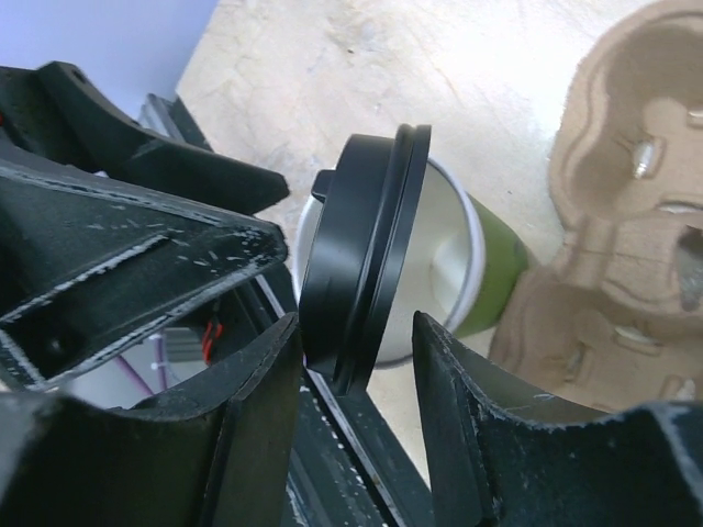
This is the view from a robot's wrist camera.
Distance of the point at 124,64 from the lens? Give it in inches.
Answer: 19.5 inches
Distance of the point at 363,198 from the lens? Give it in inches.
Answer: 4.9 inches
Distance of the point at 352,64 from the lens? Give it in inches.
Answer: 13.2 inches
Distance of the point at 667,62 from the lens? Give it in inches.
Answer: 7.2 inches
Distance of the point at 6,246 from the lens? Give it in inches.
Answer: 4.7 inches
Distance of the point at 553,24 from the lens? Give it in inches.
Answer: 9.5 inches
